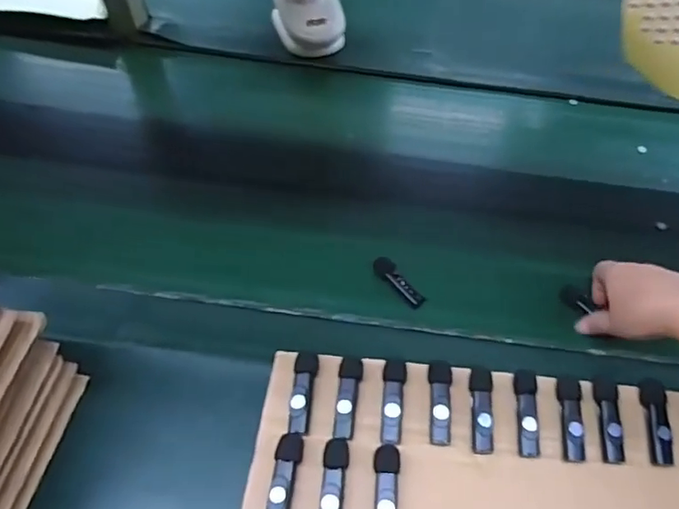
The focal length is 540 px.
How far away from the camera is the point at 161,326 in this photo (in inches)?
20.70

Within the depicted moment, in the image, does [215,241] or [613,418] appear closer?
[613,418]

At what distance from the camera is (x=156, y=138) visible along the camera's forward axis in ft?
2.608

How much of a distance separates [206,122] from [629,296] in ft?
2.113

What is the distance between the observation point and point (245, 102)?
2.777 ft

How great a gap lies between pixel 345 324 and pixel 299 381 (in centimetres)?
11.6

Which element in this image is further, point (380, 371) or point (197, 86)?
point (197, 86)

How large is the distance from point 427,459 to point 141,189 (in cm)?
49.1

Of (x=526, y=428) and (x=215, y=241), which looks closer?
(x=526, y=428)

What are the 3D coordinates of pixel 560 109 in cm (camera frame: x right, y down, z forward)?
(30.9, -20.2, 72.2)

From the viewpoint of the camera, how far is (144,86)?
0.835m

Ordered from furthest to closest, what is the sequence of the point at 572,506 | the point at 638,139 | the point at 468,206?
the point at 468,206 > the point at 638,139 > the point at 572,506

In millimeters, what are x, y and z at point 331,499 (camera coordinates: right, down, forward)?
(-4, 167, 377)

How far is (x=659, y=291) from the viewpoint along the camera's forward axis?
396 millimetres

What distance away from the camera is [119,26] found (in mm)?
768

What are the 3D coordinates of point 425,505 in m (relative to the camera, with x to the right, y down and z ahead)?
(0.064, 0.182, 0.394)

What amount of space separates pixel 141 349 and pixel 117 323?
3.5cm

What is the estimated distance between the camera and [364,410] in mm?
417

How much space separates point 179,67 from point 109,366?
1.659ft

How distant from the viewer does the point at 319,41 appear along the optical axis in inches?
29.66

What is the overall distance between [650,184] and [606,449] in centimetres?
37.2

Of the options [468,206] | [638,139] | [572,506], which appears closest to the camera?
[572,506]

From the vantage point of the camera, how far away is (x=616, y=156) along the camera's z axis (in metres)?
0.663
